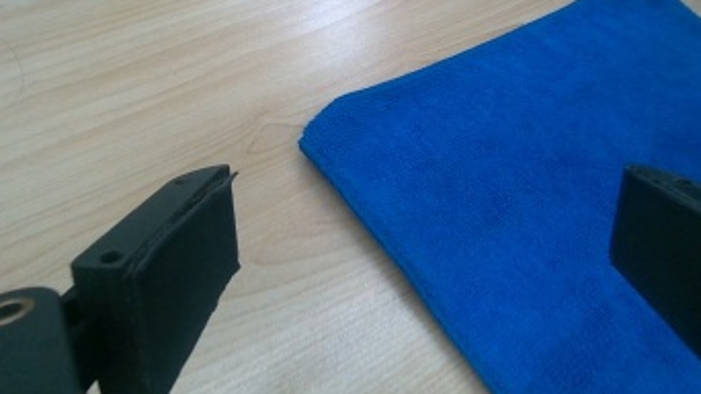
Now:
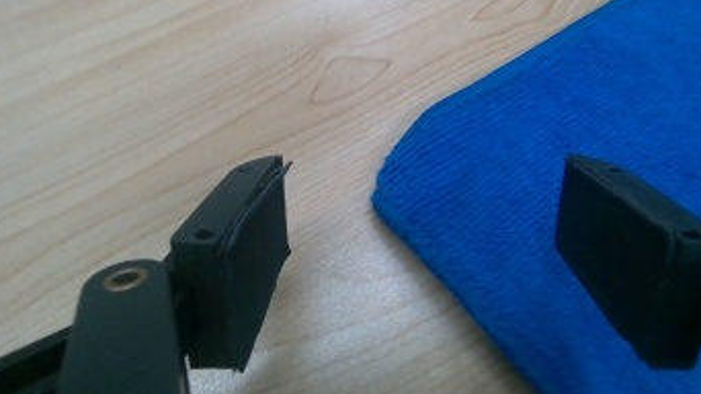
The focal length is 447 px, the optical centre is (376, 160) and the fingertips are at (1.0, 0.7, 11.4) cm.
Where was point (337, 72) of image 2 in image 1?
[268, 133]
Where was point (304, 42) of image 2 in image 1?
[248, 112]
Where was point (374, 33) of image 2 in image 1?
[296, 108]
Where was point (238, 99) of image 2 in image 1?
[199, 149]
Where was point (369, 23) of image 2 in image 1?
[294, 101]
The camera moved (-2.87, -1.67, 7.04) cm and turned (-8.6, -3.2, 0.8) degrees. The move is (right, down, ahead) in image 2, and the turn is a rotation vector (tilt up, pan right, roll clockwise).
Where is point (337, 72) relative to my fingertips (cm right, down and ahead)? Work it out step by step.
In image 1: (268, 133)
Lens distortion: small
Corrected for the turn = (268, 133) rotated by (8.6, 3.2, -0.8) degrees = (291, 67)
Disparity in x = 291 - 337 = -46 px
Pixels from centre = 291 - 376 = -85 px
Depth = (focal length * move right - pixels from centre * move ahead) / disparity = (447 * (-2.87) - (-85) * 7.04) / (-46) = (-1282.89 - (-598.4)) / (-46) = -684.49 / (-46) = 14.9 cm
Right of the camera = (x - centre x) * depth / focal length = (337 - 376) * 14.9 / 447 = -1.3 cm
Down from the camera = (y - centre y) * depth / focal length = (72 - 160) * 14.9 / 447 = -2.9 cm
From the fingertips = (right, down, depth) - fingertips = (-1.3, -2.9, 14.9) - (1.0, 0.7, 11.4) = (-2.3, -3.6, 3.5) cm
Would the fingertips close on that exact spot? no
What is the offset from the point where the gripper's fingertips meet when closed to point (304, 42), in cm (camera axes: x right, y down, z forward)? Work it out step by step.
In image 1: (248, 112)
Lens distortion: small
Corrected for the turn = (248, 112) rotated by (8.6, 3.2, -0.8) degrees = (270, 45)
Disparity in x = 270 - 304 = -34 px
Pixels from centre = 270 - 376 = -106 px
Depth = (focal length * move right - pixels from centre * move ahead) / disparity = (447 * (-2.87) - (-106) * 7.04) / (-34) = (-1282.89 - (-746.24)) / (-34) = -536.65 / (-34) = 15.8 cm
Right of the camera = (x - centre x) * depth / focal length = (304 - 376) * 15.8 / 447 = -2.5 cm
Down from the camera = (y - centre y) * depth / focal length = (42 - 160) * 15.8 / 447 = -4.2 cm
From the fingertips = (right, down, depth) - fingertips = (-2.5, -4.2, 15.8) - (1.0, 0.7, 11.4) = (-3.5, -4.9, 4.4) cm
Would the fingertips close on that exact spot? no
